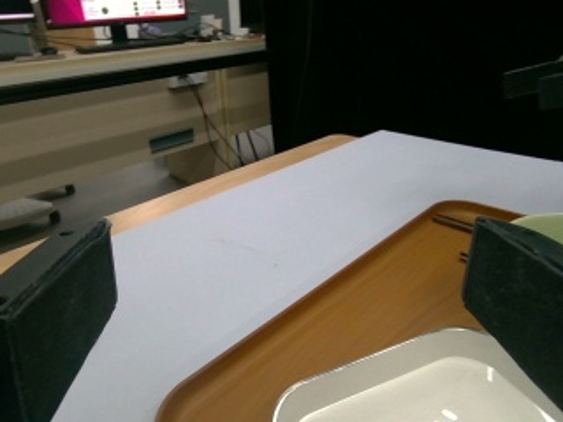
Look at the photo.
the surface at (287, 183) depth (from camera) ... 52 centimetres
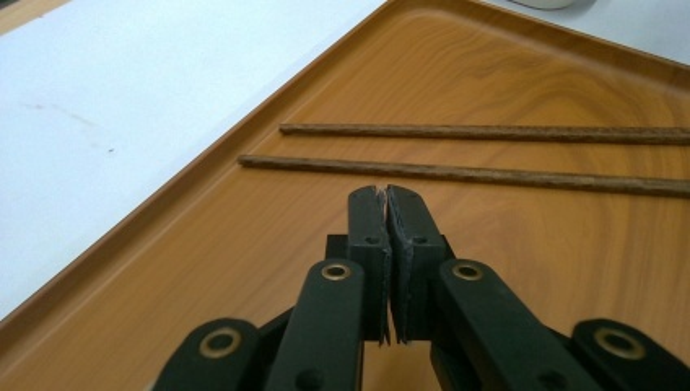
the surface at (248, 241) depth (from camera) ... 15 centimetres
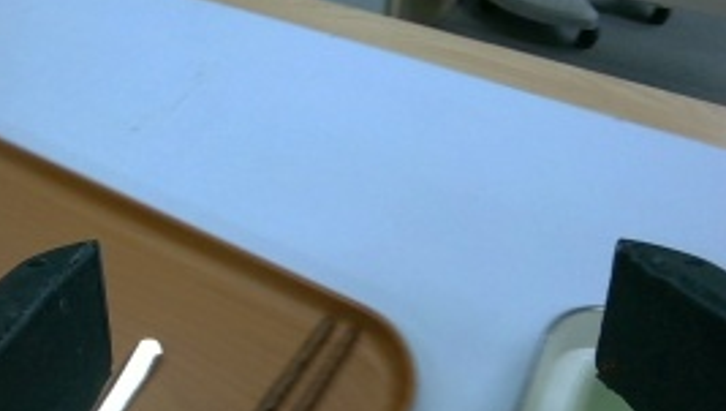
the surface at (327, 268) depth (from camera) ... 27 centimetres
